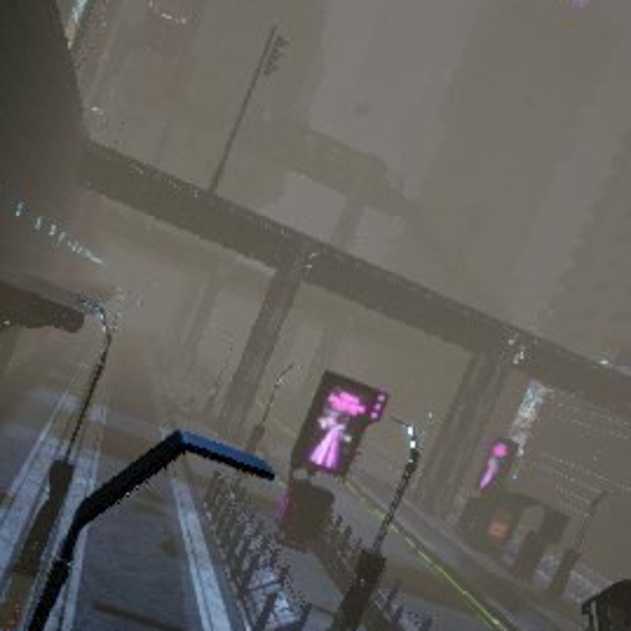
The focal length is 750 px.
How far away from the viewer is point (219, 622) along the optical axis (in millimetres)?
15984

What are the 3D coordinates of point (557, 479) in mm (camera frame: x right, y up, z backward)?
(18007, -12678, -57197)

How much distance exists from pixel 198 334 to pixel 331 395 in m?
52.2

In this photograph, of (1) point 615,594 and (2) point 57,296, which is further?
(2) point 57,296

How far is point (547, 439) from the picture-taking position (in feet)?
199

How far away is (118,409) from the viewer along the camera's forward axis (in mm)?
37831

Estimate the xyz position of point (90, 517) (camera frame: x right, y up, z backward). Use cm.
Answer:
(-118, -106, -374)

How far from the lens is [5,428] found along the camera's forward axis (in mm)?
25080

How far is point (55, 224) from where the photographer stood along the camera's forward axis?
40.2 m

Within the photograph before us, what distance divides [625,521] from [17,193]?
137 ft

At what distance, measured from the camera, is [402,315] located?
143 feet

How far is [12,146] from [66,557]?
20.7m

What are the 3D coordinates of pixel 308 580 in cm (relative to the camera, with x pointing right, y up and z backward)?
(-26, -805, -2187)

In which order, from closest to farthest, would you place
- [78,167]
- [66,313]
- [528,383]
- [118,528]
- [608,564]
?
[118,528]
[66,313]
[78,167]
[608,564]
[528,383]

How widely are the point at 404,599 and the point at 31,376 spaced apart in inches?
845

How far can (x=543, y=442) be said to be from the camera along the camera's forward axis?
61225mm

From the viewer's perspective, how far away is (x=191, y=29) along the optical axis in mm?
76488

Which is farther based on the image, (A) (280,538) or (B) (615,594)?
(A) (280,538)

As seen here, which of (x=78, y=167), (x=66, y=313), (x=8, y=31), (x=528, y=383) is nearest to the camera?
(x=8, y=31)

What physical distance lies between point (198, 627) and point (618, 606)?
855cm

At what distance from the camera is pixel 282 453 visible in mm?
53507

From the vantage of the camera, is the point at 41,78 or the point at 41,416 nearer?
the point at 41,78

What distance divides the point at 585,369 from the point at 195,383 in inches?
1355
